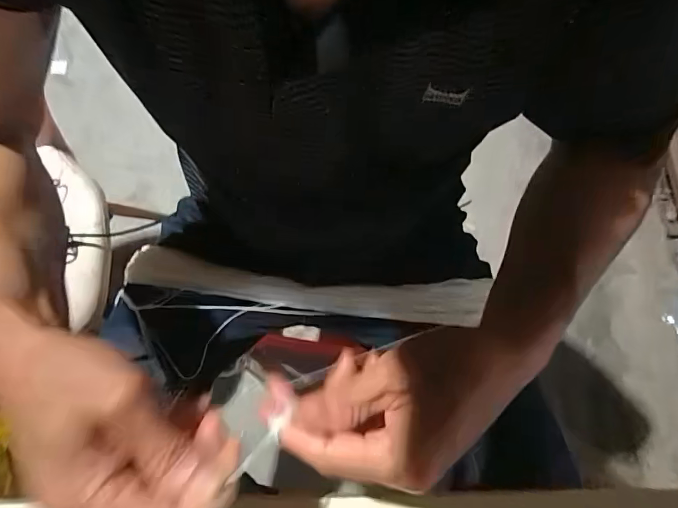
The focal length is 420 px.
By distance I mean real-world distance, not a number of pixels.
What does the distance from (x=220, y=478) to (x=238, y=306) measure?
31.8 cm

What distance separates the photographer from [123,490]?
180 millimetres

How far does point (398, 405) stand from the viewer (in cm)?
21.0

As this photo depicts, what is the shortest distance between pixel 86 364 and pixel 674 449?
1.320 metres

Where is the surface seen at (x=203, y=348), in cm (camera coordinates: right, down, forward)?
(-16.0, 11.2, 49.4)

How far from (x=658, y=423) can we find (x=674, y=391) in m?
0.100

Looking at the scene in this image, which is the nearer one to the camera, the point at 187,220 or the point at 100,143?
the point at 187,220

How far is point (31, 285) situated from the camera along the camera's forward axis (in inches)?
9.79

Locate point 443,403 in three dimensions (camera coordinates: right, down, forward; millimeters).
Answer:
(53, 76, 211)

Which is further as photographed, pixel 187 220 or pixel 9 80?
pixel 187 220

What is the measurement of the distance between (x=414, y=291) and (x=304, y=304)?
135mm

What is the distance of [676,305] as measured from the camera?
1.172 m

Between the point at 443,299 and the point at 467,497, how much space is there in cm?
24.3

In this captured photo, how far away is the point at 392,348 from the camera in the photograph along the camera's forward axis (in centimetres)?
22.3

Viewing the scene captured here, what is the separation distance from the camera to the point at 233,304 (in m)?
0.507

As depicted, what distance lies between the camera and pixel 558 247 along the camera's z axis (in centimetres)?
27.0

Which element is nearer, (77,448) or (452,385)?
(77,448)

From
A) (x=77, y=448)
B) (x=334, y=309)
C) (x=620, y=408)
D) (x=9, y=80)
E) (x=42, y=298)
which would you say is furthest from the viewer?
(x=620, y=408)

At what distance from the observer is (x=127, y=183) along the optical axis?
1.190 meters

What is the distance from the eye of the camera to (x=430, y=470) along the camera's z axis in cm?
20.2

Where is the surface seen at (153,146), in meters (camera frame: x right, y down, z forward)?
(-0.557, -0.324, 1.250)

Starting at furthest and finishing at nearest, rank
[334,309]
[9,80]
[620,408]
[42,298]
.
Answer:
[620,408], [334,309], [9,80], [42,298]
